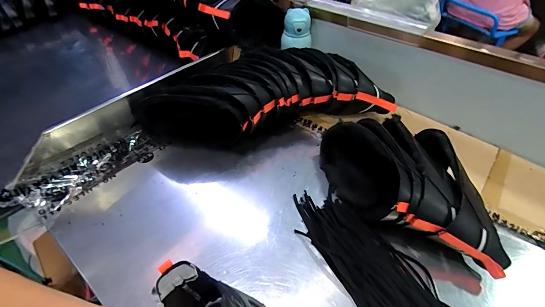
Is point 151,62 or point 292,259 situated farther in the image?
point 151,62

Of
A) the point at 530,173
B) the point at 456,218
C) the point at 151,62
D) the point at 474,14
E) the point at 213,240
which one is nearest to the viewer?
the point at 456,218

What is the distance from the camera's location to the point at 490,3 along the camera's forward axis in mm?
1610

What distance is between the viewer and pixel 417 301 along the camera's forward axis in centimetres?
37.3

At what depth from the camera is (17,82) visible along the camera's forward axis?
901mm

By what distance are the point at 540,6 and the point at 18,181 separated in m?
2.54

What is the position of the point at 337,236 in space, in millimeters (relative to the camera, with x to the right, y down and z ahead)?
(101, 129, 448)

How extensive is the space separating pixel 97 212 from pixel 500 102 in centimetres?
91.2

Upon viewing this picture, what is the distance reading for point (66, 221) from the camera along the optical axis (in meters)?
0.47

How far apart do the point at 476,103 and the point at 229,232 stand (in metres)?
0.70

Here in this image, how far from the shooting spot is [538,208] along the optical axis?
51.3cm

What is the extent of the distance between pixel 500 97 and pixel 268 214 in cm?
64.9

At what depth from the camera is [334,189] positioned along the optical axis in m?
0.52

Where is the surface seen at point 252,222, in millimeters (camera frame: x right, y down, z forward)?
(-33, 114, 477)

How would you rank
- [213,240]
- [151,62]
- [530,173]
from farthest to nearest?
[151,62] → [530,173] → [213,240]

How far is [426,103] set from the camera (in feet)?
2.59

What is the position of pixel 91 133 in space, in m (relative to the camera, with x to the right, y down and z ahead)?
(-0.340, -0.038, 0.539)

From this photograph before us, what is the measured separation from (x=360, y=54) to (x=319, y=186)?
0.43 m

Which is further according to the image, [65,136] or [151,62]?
[151,62]

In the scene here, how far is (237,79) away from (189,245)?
0.31 m

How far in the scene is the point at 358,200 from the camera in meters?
0.49

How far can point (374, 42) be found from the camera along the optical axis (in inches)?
29.25

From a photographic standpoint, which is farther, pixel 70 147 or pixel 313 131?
pixel 313 131
